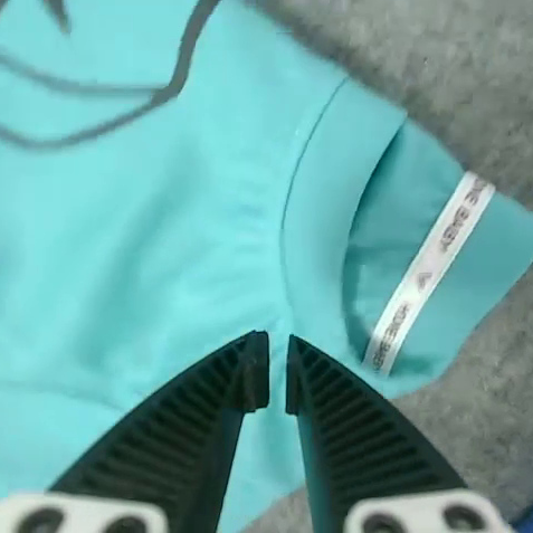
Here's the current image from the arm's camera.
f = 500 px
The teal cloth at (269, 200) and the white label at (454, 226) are 59 mm apart.
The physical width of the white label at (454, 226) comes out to 11 mm.
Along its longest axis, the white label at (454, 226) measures 71 mm.
